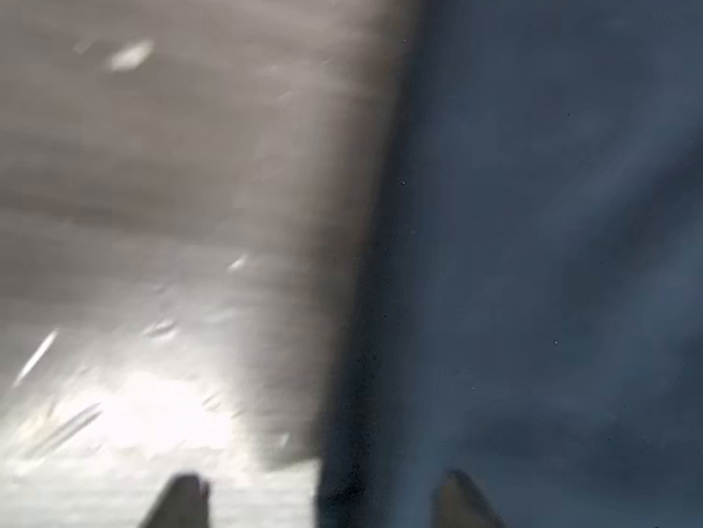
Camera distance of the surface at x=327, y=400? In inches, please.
6.2

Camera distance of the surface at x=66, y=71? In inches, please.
4.4

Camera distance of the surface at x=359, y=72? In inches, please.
5.4

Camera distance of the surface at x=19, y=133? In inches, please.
4.3

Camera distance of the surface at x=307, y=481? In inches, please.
6.4

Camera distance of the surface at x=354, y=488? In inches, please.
6.4

